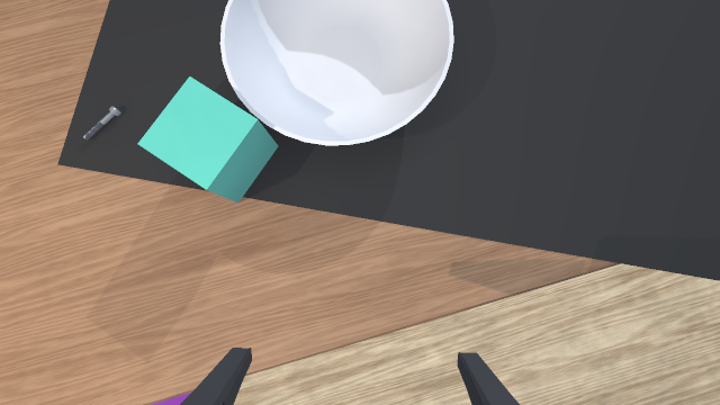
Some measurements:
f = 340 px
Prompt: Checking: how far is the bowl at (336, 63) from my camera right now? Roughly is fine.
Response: ~28 centimeters

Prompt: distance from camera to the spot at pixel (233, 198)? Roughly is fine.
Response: ~25 centimeters

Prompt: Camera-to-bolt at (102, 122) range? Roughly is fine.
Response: ~27 centimeters

